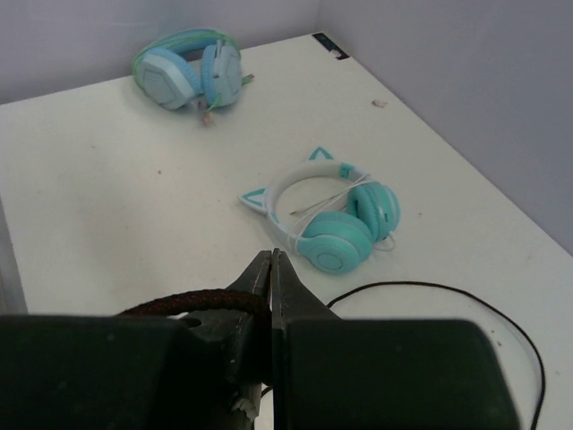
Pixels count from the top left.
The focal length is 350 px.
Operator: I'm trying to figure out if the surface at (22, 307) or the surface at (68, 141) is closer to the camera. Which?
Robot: the surface at (22, 307)
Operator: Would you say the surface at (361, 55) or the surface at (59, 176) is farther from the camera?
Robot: the surface at (361, 55)
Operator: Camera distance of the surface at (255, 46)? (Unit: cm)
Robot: roughly 79.1 cm
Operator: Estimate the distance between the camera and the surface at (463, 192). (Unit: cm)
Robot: roughly 58.7 cm
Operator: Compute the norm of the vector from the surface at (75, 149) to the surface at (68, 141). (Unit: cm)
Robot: roughly 2.3 cm
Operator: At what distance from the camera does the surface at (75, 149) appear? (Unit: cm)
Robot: roughly 54.4 cm
